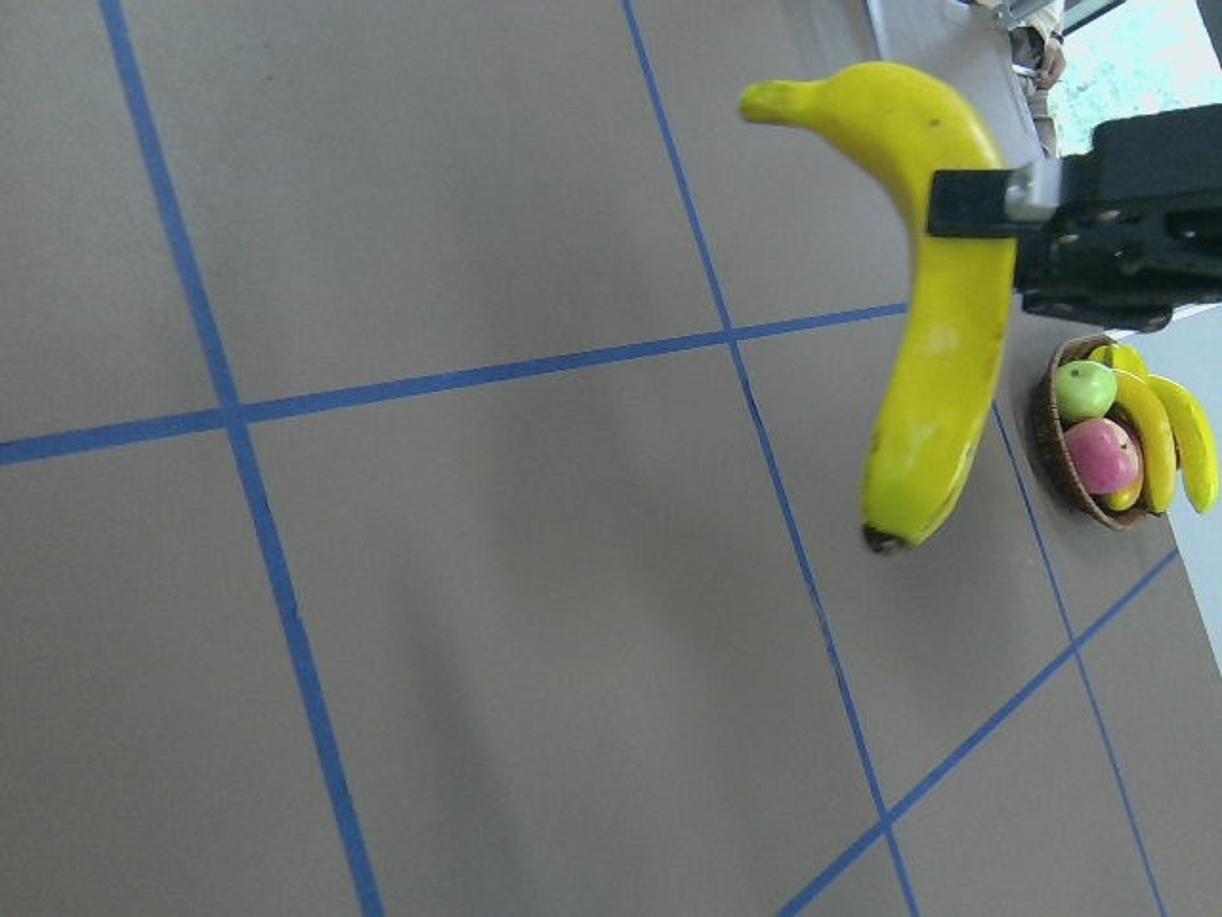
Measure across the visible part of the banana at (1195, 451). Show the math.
True size ≈ 15.6 cm
Opposite edges: (1170, 380), (1213, 502)
Size in the image = sqrt((1213 - 1170)^2 + (502 - 380)^2) = 129 px
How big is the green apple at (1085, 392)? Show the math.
True size ≈ 6.6 cm
Opposite edges: (1085, 362), (1085, 419)
Size in the image = 419 - 362 = 57 px
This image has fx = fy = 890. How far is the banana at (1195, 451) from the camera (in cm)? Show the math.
Depth = focal length * true size / size in the image = 890 * 15.6 / 129 = 107.6 cm
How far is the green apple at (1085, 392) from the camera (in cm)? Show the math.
Depth = focal length * true size / size in the image = 890 * 6.6 / 57 = 103.1 cm
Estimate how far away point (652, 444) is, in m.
0.61
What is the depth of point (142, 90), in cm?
44.3
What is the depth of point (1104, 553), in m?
1.06
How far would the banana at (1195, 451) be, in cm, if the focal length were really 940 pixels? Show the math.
Depth = focal length * true size / size in the image = 940 * 15.6 / 129 = 113.7 cm
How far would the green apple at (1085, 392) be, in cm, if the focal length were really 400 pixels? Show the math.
Depth = focal length * true size / size in the image = 400 * 6.6 / 57 = 46.3 cm
